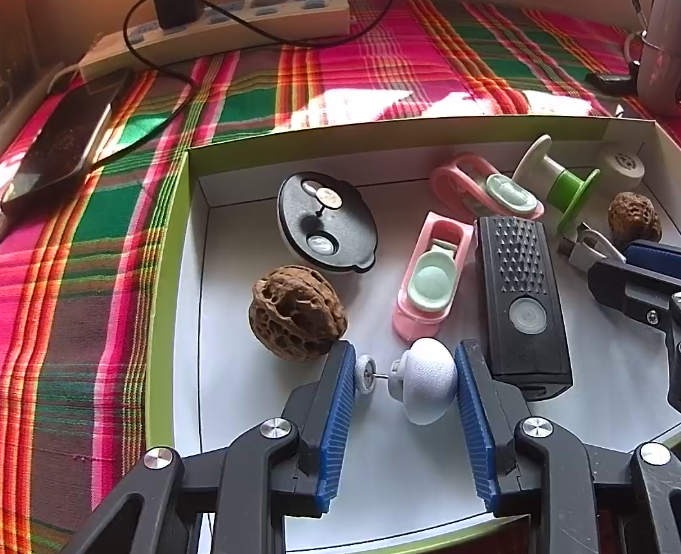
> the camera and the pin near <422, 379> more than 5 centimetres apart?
yep
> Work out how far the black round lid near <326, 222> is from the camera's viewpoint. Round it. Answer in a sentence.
The range from the camera to the black round lid near <326, 222> is 15 centimetres.
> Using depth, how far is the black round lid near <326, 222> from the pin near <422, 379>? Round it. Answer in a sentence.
The pin near <422, 379> lies at a distance from the black round lid near <326, 222> of about 7 centimetres.
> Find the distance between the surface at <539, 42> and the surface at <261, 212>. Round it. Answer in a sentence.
The estimated distance from the surface at <261, 212> to the surface at <539, 42> is 32 centimetres.
